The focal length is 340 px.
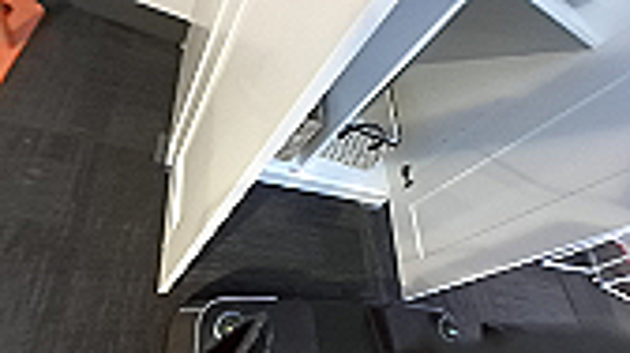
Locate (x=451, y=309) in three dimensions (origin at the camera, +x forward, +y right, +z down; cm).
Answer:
(122.6, 51.7, 45.3)

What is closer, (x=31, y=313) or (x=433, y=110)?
(x=31, y=313)

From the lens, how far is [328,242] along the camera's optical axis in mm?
1110

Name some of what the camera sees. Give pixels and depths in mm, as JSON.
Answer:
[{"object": "round metallic fitting", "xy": [223, 324], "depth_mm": 557}]

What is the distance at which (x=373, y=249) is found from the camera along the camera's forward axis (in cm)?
119.3

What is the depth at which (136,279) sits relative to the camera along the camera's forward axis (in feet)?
2.53

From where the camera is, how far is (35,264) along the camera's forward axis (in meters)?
0.69

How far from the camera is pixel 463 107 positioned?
3.296ft

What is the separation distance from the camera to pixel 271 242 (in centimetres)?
100.4

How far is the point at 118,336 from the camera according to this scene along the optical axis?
704 mm

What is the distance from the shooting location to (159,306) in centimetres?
77.1

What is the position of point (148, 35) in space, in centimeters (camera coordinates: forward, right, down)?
(113.1, -54.9, -50.8)

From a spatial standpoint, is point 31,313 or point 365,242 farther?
point 365,242

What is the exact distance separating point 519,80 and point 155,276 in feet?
3.39

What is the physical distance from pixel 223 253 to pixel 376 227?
23.43 inches

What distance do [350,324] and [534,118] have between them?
0.67 meters

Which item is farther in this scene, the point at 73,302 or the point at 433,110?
the point at 433,110

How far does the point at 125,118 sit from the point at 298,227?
597mm
